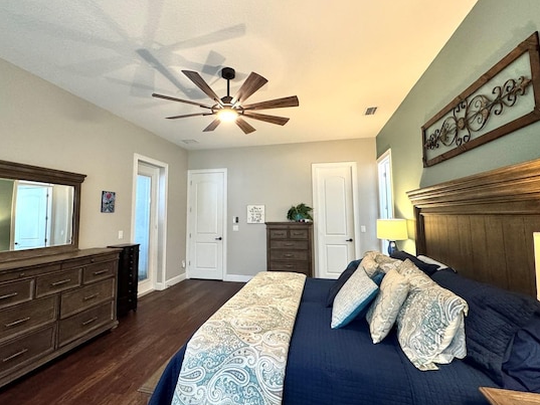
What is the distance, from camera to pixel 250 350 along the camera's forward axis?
4.56 feet

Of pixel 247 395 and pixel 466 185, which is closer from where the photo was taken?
pixel 247 395

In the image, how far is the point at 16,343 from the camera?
2016 mm

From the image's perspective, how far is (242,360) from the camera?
1.36 m

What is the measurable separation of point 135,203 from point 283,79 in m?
2.92

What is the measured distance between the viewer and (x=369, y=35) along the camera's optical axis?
2085 millimetres

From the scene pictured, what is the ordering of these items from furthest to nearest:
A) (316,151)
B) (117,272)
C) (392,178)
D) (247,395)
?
(316,151)
(392,178)
(117,272)
(247,395)

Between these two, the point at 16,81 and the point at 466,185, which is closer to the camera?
the point at 466,185

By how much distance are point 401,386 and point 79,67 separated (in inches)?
135

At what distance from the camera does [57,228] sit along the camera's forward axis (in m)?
2.79

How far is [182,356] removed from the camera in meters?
1.46

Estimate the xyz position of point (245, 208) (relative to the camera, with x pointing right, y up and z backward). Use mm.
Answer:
(-511, -111, -5361)

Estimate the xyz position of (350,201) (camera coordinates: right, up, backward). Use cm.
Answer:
(148, 3, -499)

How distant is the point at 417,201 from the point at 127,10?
2954 mm

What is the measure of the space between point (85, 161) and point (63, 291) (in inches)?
62.3

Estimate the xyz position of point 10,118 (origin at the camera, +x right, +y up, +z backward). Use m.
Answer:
(-2.45, 0.80, -2.32)

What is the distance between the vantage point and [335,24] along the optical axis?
6.39 feet

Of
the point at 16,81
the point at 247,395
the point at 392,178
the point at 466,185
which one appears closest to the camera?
the point at 247,395

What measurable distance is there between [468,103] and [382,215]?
297 cm

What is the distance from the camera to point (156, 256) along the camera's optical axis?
4.65 m

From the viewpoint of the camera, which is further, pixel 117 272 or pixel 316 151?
pixel 316 151

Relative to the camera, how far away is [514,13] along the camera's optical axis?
4.82ft

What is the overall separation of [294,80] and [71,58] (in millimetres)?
2128
